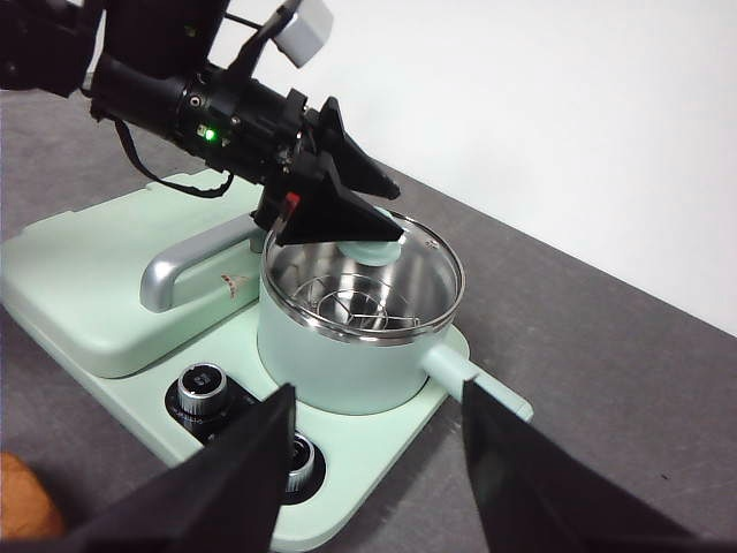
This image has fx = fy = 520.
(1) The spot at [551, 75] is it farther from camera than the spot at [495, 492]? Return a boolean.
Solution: True
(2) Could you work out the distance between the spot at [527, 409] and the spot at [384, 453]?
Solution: 108 mm.
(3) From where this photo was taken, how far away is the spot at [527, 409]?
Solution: 350 mm.
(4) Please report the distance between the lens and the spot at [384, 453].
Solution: 379 mm.
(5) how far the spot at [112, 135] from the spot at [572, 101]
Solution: 641 mm.
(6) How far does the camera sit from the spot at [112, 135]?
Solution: 758 mm.
